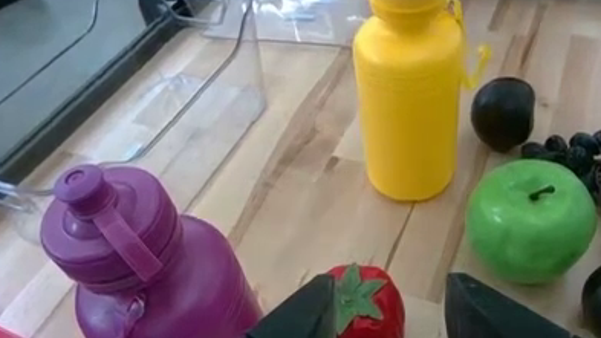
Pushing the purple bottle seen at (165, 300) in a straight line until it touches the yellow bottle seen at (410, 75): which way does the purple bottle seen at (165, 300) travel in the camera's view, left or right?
right
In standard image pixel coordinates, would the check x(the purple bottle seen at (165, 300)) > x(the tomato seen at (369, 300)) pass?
no
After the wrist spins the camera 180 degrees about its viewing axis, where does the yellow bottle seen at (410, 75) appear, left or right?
left
